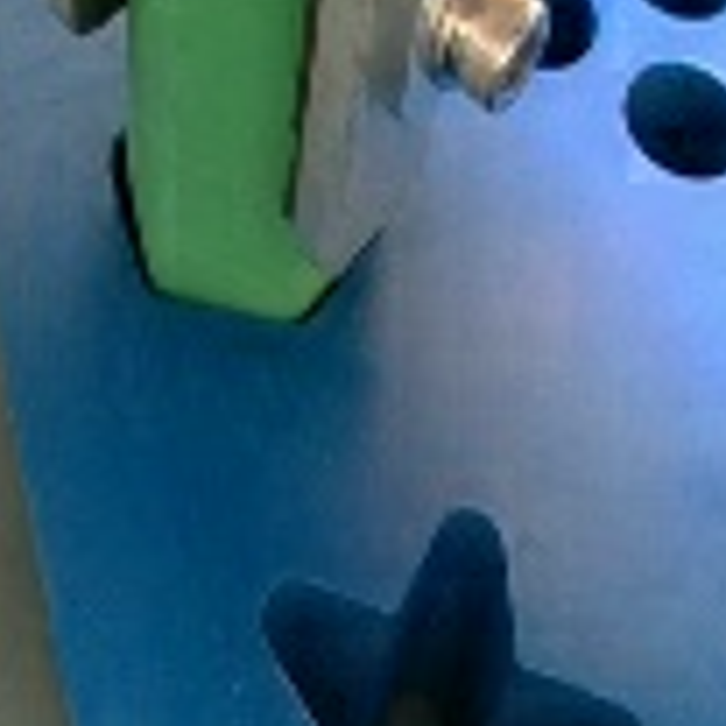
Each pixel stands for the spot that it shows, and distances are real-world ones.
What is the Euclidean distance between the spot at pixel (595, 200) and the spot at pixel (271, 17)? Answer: Approximately 6.4 cm.
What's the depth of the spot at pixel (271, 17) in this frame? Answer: Approximately 12.6 cm.
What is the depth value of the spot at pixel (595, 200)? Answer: Approximately 17.2 cm.
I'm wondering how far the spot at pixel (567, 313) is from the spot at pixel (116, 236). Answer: Approximately 6.5 cm.
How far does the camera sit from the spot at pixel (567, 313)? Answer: Approximately 16.2 cm.
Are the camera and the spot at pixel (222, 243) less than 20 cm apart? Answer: Yes.
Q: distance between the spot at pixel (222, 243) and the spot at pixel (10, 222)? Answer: Approximately 3.6 cm.
